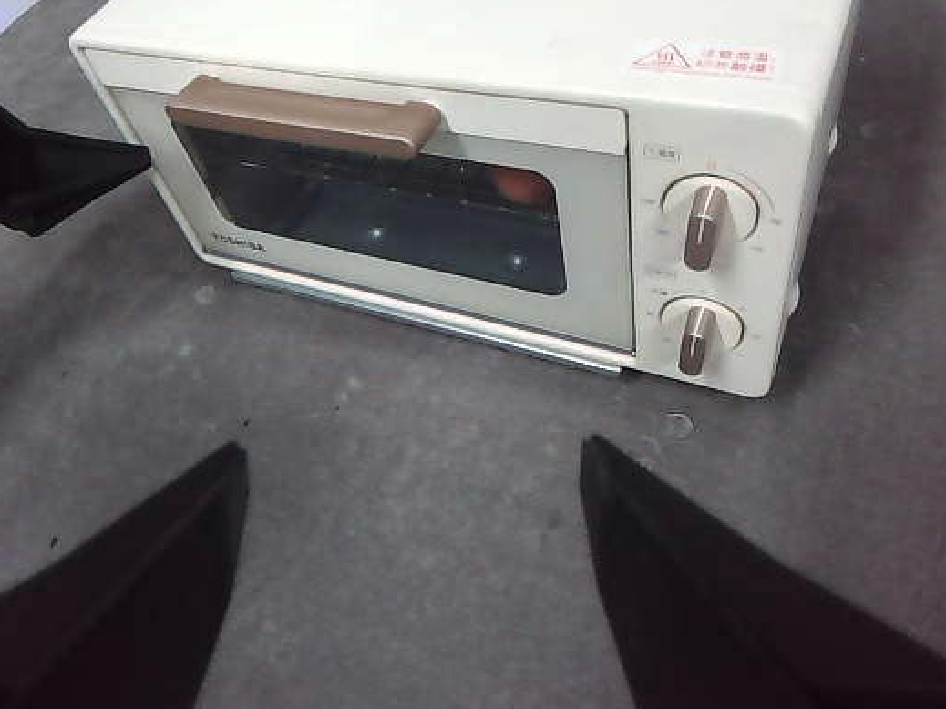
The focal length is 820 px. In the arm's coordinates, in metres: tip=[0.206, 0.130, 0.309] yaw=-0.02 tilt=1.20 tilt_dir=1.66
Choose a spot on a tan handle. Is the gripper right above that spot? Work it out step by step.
Tan handle: at (321, 121)
Going straight down, the gripper lands: below the picture
Error right in the picture ≈ -0.064 m
Error up in the picture ≈ 0.234 m
Picture right, in the arm's axes = (cos(yaw), sin(yaw)) = (cos(-0.02), sin(-0.02)) = (1.000, -0.020)
Picture up, in the arm's axes = (-sin(yaw), cos(yaw)) = (0.020, 1.000)
Move = error right × picture right + error up × picture up = -0.064 × (1.000, -0.020) + 0.234 × (0.020, 1.000) = (-0.059, 0.235) m
Target = tip + move = (0.206, 0.130) + (-0.059, 0.235) = (0.147, 0.365) m
Length of the move = √((-0.059)² + 0.235²) = 0.242 m
Lined up (within 0.02 m)? 0.242 ≥ 0.02, so no
